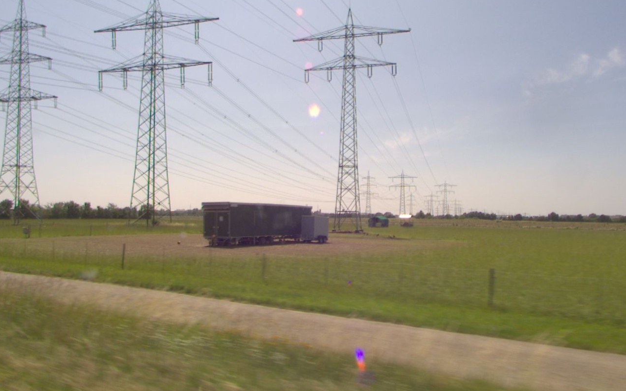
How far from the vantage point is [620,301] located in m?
13.4

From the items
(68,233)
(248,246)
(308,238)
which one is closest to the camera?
(248,246)

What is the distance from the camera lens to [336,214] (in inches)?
2782

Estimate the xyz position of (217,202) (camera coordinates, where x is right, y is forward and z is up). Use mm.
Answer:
(-7704, 39087, -543)

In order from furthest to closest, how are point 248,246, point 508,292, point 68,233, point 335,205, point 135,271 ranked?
point 335,205, point 68,233, point 248,246, point 135,271, point 508,292

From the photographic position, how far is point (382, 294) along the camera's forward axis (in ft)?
47.5

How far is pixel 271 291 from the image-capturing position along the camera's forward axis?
594 inches

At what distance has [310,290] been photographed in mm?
15608

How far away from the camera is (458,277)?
61.6ft

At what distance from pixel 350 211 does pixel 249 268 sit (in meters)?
49.9

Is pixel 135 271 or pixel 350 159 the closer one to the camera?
pixel 135 271

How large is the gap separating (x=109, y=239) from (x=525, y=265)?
37451 mm

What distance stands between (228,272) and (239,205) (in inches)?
809

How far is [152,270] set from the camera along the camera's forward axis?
65.7ft

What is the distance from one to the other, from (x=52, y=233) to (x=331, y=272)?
133 ft

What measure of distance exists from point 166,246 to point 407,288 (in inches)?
1010

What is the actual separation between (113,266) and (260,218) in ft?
67.1

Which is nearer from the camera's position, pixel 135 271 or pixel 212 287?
pixel 212 287

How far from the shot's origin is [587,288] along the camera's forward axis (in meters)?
16.6

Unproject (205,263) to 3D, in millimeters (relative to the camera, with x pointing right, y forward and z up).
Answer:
(-5087, 22828, -3086)

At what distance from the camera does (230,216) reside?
1518 inches

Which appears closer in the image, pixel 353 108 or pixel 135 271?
pixel 135 271

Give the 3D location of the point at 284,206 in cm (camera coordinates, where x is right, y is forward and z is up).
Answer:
(-264, 4452, -93)
